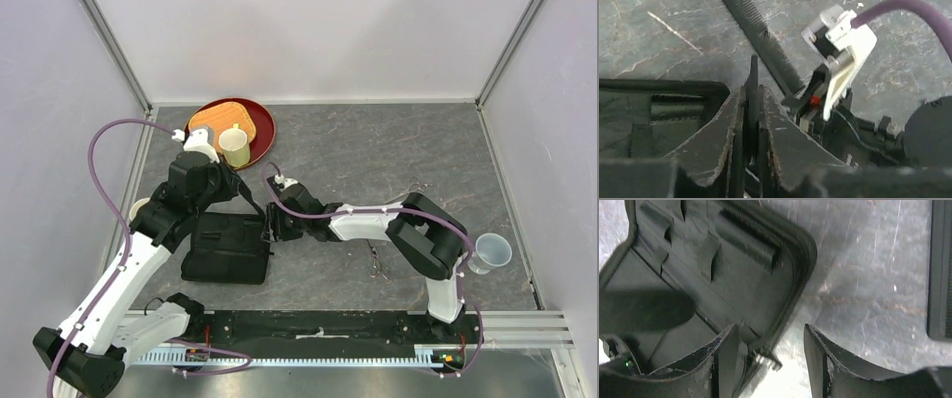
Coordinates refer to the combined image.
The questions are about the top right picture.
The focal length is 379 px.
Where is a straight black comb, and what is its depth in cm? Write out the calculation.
Position in the image: (749, 24)
Endpoints: (741, 29), (762, 15)
Apparent size = √((762 - 741)² + (29 - 15)²) = 25 px
True size ≈ 2.9 cm
Distance from the camera = focal length × true size / apparent size = 379 × 2.9 / 25 = 44.0 cm
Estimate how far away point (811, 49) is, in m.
0.436
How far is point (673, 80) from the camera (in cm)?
36.1
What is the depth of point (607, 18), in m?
0.364
